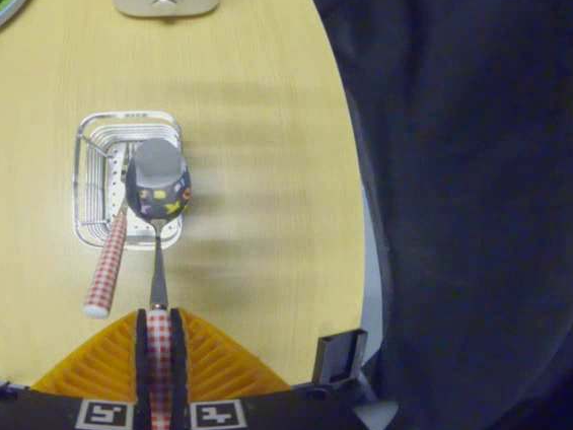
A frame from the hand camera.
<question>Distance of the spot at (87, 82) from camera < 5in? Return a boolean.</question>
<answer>false</answer>
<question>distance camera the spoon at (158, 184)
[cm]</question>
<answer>Estimated at 15.0cm.</answer>
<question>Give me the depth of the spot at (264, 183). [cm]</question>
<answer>The depth is 33.5cm.</answer>
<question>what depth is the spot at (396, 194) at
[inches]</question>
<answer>It's about 34.7in away.</answer>
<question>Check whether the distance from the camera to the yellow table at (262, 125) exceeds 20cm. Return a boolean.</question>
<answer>true</answer>
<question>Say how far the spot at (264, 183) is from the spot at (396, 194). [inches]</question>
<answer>25.3in</answer>
